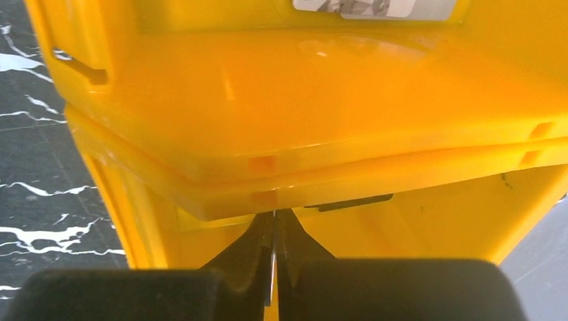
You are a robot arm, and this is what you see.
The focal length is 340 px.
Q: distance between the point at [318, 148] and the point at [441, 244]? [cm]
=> Roughly 13.9 cm in a straight line.
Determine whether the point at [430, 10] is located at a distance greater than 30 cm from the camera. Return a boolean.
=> False
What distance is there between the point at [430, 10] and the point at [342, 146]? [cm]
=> Somewhere around 9.9 cm.
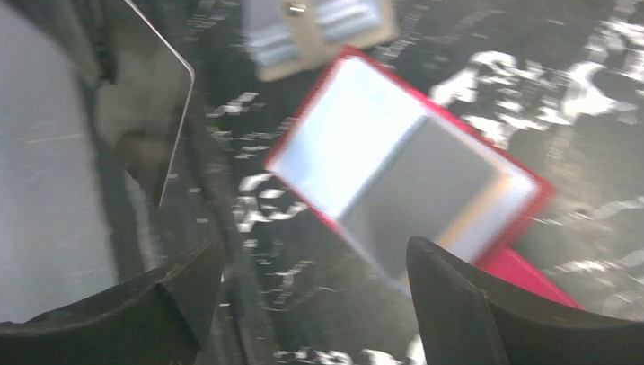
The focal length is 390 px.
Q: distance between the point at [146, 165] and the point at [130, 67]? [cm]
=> Roughly 3.9 cm in a straight line.
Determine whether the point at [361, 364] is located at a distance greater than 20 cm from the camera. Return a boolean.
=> True
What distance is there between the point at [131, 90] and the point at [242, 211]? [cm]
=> Somewhere around 16.5 cm.
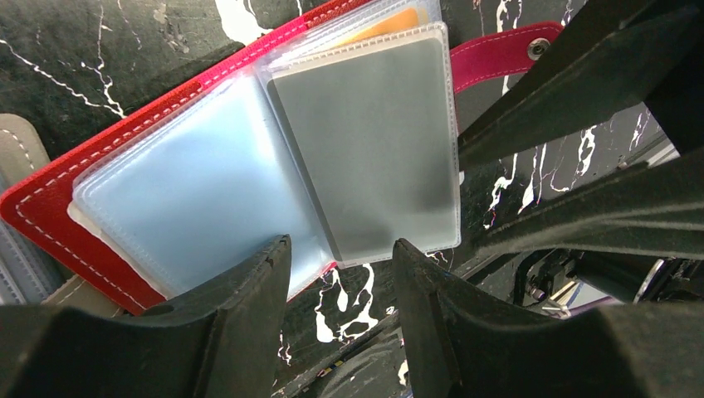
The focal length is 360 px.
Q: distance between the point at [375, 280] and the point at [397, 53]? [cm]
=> Roughly 12.9 cm in a straight line.
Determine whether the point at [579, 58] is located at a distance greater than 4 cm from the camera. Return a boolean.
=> True
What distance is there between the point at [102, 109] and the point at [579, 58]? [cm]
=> Somewhere around 13.4 cm.
